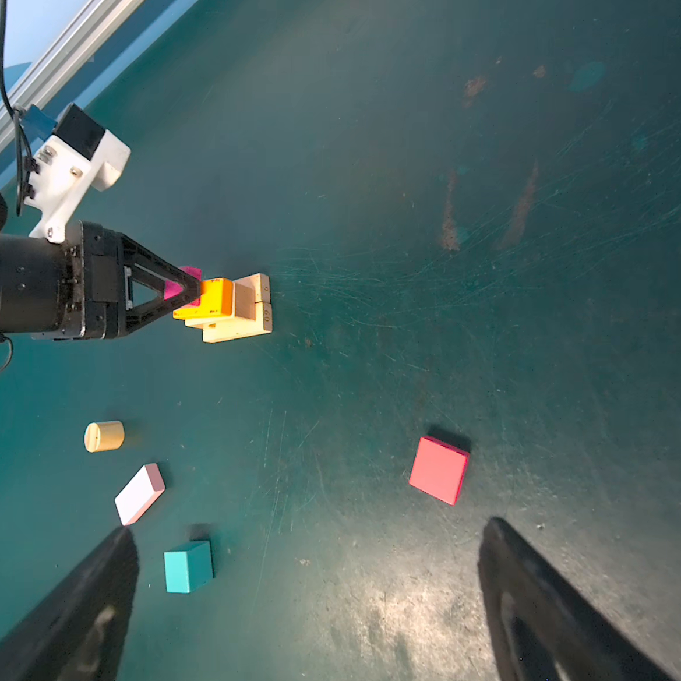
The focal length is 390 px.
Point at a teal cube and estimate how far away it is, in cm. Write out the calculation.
Position in the image: (187, 559)
Opposite edges: (166, 569), (211, 565)
Apparent span = √((211 − 166)² + (569 − 565)²) = 45 px
True span ≈ 4.0 cm
Distance from the camera = focal length × true span ÷ apparent span = 390 × 4.0 ÷ 45 = 34.7 cm
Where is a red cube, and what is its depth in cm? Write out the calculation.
Position in the image: (440, 459)
Opposite edges: (431, 495), (446, 444)
Apparent span = √((446 − 431)² + (495 − 444)²) = 53 px
True span ≈ 3.3 cm
Distance from the camera = focal length × true span ÷ apparent span = 390 × 3.3 ÷ 53 = 24.3 cm
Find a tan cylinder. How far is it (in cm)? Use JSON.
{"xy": [105, 433], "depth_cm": 43.8}
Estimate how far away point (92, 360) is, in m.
0.511
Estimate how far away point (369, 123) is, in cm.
33.3
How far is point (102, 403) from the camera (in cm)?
48.7
